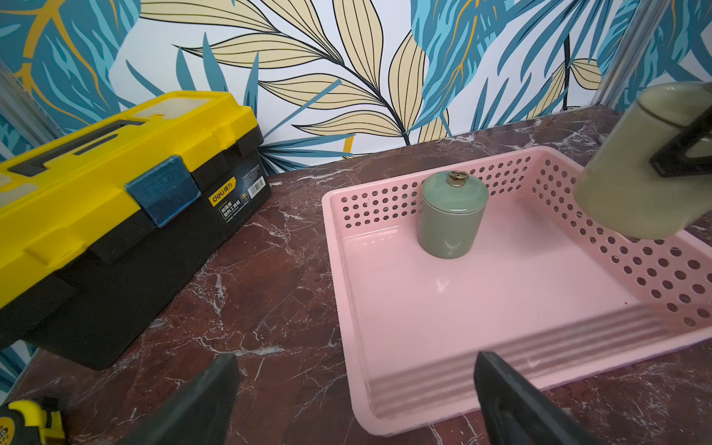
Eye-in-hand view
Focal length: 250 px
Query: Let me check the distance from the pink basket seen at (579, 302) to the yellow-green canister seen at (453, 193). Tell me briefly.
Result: approx 183 mm
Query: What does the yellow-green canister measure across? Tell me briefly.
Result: Maybe 72 mm.
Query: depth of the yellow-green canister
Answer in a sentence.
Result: I'd estimate 298 mm.
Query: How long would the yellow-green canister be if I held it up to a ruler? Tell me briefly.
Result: Roughly 110 mm.
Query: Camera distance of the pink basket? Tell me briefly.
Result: About 285 mm from the camera.
